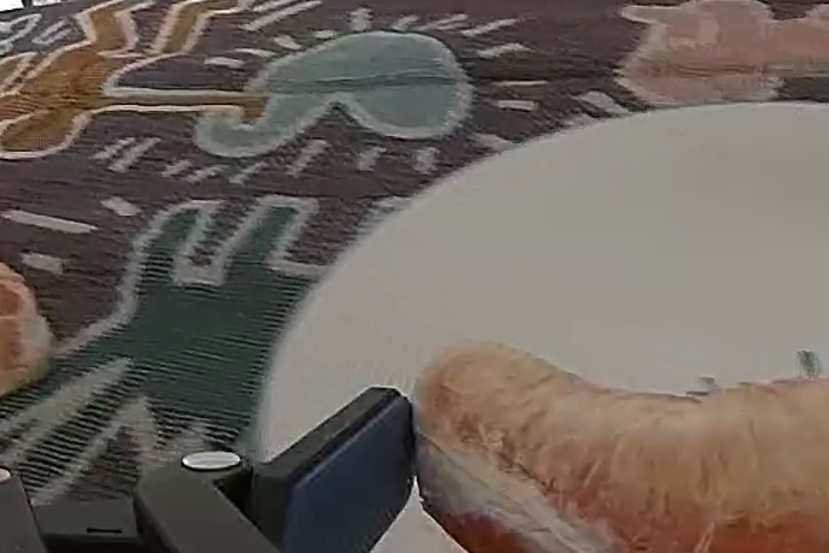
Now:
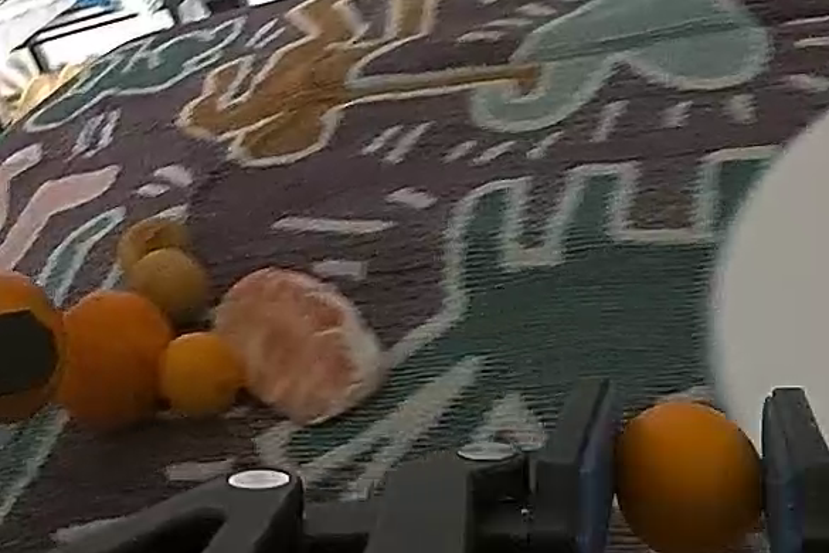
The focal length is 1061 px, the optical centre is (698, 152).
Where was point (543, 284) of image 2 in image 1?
[199, 300]
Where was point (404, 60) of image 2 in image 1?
[157, 75]
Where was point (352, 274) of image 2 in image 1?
[51, 269]
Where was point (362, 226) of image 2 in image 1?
[71, 226]
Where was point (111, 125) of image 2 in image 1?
out of view
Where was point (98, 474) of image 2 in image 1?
out of view
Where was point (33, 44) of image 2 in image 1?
out of view
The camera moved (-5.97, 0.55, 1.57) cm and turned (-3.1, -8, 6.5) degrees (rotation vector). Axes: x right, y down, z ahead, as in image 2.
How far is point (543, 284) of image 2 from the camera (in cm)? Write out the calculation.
In image 1: (199, 300)
Lens distortion: too large to triangulate
Estimated depth ≈ 29.8 cm
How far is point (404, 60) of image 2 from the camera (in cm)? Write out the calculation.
In image 1: (157, 75)
Lens distortion: too large to triangulate
Estimated depth ≈ 44.6 cm
